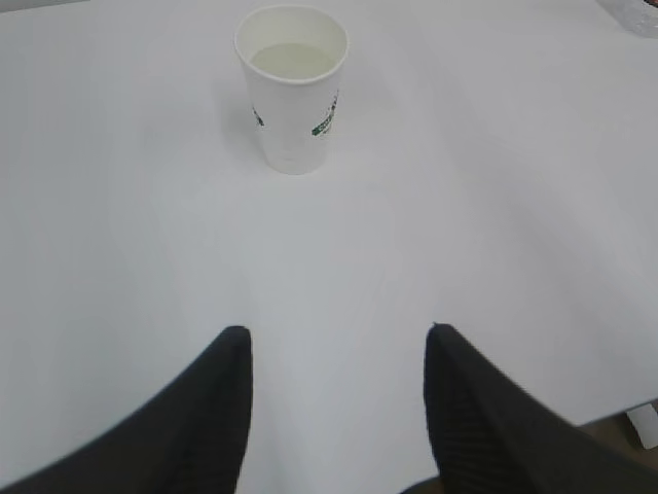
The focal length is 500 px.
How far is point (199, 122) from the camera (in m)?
0.42
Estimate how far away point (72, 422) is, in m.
0.29
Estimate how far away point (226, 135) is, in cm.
41.5
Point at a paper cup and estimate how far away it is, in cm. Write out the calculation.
Pixel: (292, 89)
Edges: (250, 99), (341, 74)
Size in the image = √((341 - 250)² + (99 - 74)²) = 94 px
Real size ≈ 6.4 cm
Distance from the camera = focal length × real size / size in the image = 500 × 6.4 / 94 = 34.0 cm
